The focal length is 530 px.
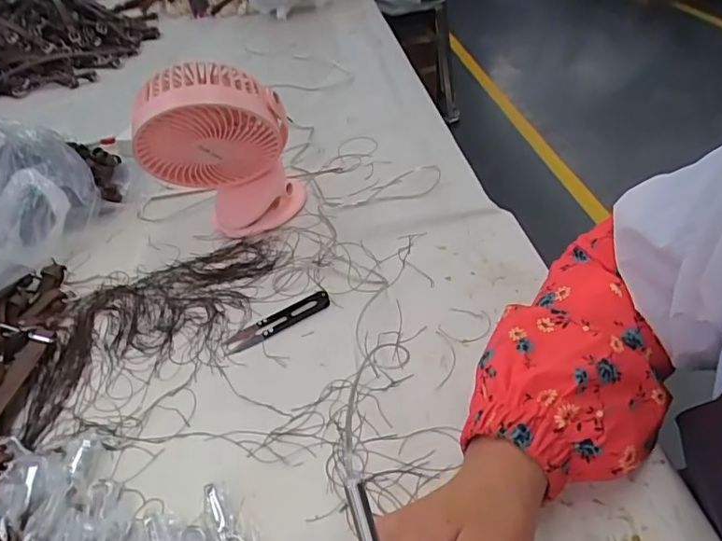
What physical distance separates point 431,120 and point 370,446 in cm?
51.5

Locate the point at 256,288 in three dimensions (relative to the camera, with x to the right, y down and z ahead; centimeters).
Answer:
(-10.2, 1.8, 51.5)

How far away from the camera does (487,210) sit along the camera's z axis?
0.559 meters

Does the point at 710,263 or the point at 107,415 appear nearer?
the point at 710,263

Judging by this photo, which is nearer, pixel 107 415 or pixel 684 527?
pixel 684 527

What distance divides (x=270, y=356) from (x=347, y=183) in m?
0.259

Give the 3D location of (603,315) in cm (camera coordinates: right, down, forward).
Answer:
(15.7, 2.9, 34.6)

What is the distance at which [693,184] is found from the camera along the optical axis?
0.307 metres

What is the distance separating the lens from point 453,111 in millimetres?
2082

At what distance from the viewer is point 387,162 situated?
654 mm

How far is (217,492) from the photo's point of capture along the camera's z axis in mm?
353

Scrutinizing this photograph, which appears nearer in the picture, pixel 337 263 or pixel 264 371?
pixel 264 371

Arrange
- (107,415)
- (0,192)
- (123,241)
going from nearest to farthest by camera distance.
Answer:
(107,415) → (0,192) → (123,241)

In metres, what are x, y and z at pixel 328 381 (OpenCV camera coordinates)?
(-0.026, 0.089, 0.424)

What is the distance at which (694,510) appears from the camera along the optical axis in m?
0.313

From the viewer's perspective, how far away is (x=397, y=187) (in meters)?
0.594

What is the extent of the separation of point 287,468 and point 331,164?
15.59 inches

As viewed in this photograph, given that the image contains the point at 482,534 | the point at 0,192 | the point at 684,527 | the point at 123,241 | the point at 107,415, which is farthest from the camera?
the point at 123,241

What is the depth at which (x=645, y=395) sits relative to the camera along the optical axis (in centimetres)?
33.0

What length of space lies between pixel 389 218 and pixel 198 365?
9.53 inches

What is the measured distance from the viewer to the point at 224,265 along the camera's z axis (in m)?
0.531

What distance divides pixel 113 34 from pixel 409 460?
1.086m

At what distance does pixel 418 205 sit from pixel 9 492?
42.7cm
